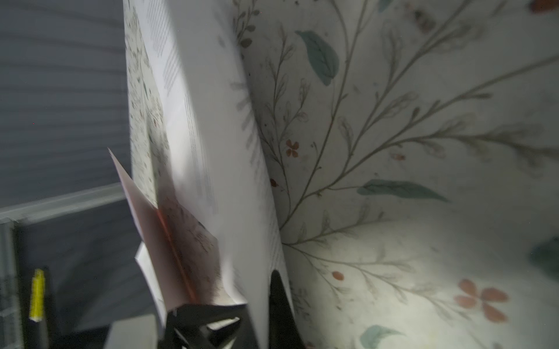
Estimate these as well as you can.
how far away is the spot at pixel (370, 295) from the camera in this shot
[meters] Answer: 0.107 m
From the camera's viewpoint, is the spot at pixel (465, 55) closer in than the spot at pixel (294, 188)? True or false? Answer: True
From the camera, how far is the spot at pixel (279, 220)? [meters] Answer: 0.153 m
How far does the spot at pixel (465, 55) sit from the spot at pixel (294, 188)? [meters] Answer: 0.097 m
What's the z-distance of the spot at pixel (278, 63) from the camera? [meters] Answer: 0.122 m
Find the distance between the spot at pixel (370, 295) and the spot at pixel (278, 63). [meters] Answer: 0.137 m
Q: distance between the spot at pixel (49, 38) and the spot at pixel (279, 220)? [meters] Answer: 0.569 m
